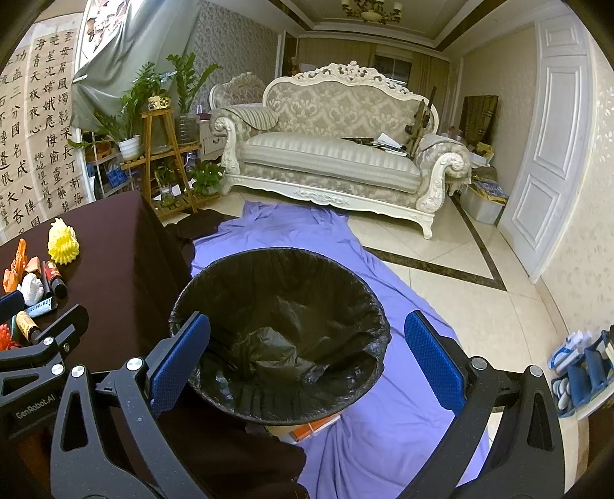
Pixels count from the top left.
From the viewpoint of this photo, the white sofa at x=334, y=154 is 1417 mm away.
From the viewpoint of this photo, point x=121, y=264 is 215 mm away.
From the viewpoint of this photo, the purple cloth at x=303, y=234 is 1399 mm away.
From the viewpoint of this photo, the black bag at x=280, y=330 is 408 mm away.
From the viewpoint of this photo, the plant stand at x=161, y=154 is 1157 mm away.
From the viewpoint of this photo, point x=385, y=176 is 1371 mm away.
